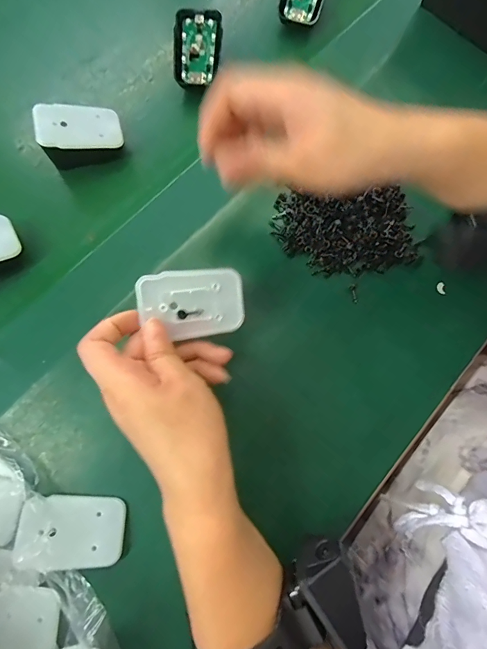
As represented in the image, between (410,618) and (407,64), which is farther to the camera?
(407,64)

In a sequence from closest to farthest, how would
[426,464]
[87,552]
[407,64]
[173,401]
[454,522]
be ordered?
[173,401] < [454,522] < [87,552] < [426,464] < [407,64]

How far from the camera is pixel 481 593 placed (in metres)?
0.195

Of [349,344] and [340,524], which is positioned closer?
[340,524]

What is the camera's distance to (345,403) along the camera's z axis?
14.24 inches

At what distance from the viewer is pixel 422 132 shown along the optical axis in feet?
0.721

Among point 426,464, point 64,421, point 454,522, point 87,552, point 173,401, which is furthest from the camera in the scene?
point 426,464

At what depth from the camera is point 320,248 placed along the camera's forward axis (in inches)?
13.40

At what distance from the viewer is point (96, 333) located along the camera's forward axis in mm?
237

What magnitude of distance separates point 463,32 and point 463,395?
15.35 inches

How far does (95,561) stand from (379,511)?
238 millimetres

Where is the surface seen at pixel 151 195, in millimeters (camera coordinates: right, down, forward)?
(-84, -119, 356)

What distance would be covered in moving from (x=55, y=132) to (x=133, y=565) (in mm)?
341

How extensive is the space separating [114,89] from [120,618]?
447 mm

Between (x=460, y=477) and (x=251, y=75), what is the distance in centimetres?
32.8

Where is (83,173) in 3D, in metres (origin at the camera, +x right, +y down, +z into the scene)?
(-0.143, -0.135, 0.348)

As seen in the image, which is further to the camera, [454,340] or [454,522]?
[454,340]

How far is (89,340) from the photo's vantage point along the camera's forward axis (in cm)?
23.2

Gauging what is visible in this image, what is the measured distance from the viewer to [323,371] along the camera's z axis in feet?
1.215

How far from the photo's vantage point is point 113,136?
33.8 centimetres

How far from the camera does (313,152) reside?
226 millimetres

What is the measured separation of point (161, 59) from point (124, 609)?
471 millimetres

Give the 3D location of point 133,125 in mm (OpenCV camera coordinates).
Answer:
(-105, -191, 370)
